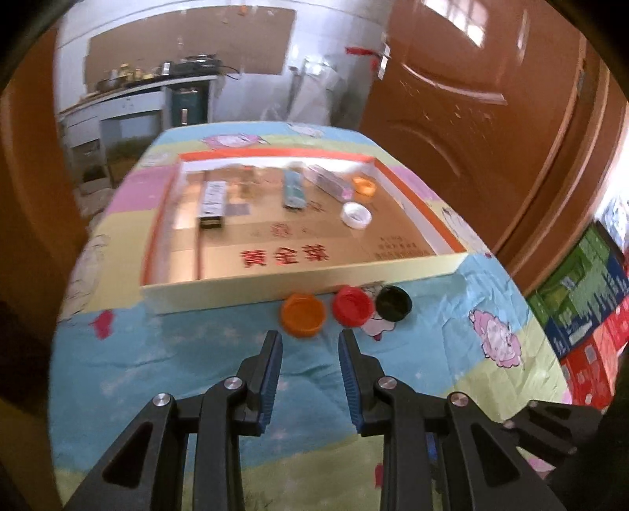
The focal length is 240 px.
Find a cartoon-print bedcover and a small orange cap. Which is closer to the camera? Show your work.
Cartoon-print bedcover: pixel (470, 336), depth ≈ 18.9 cm
Small orange cap: pixel (302, 313), depth ≈ 16.8 cm
Compare the depths: 16.8 < 18.9
Answer: small orange cap
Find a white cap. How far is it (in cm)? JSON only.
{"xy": [354, 215], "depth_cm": 25.8}
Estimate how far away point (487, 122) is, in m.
0.424
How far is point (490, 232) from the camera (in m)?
0.521
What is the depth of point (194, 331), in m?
0.148
